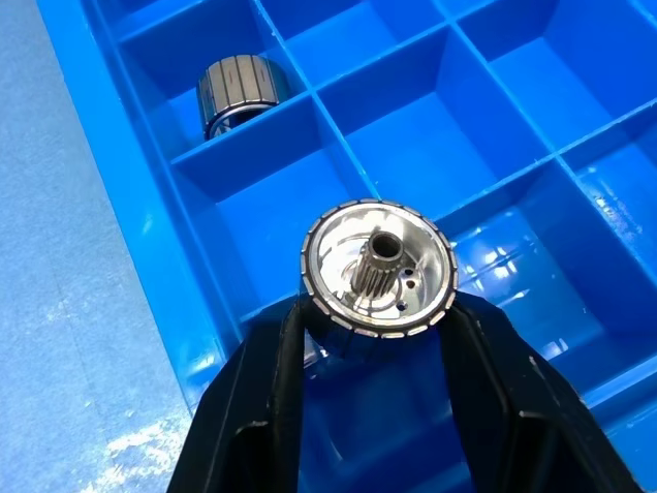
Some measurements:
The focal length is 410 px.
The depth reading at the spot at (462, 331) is 8.5 cm.
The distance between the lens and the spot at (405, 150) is 16.0 cm.
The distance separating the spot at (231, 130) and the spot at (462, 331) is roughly 9.4 cm.
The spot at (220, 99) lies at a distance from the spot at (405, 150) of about 7.2 cm.
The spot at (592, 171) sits 14.7 cm from the camera.
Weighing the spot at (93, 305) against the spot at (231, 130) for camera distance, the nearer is the spot at (231, 130).
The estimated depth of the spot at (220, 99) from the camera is 14.1 cm.
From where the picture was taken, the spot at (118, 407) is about 14.9 cm away.
